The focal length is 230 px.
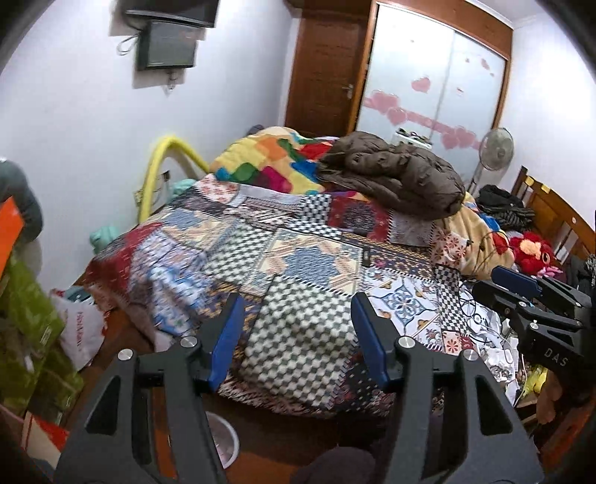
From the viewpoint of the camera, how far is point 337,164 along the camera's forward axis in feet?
2.813

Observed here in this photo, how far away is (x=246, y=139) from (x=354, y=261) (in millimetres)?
698

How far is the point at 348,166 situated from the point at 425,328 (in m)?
0.618

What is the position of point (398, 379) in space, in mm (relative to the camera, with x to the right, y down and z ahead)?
(33, 46, 61)

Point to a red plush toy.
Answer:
[529,249]

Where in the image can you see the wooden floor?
(123, 346)

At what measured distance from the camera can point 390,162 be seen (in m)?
0.667

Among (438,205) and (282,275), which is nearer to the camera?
(282,275)

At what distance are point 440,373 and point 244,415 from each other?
792mm

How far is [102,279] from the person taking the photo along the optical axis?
1.339 feet

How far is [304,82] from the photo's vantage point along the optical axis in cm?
242.8

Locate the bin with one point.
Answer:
[223, 439]

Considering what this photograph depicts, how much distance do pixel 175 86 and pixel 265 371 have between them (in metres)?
1.459

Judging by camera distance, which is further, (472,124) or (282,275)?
(472,124)

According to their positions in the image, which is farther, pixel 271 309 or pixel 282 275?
pixel 282 275

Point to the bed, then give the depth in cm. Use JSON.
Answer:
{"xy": [298, 260], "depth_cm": 53.7}

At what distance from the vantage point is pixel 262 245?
56.6 cm

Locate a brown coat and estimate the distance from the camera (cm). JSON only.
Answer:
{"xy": [395, 178], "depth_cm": 67.4}

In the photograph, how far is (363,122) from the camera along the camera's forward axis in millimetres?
2044

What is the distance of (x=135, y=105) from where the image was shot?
2.546 ft

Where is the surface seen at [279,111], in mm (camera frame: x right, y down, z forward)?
(-252, -1746, 2734)

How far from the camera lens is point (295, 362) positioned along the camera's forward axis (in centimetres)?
39.0
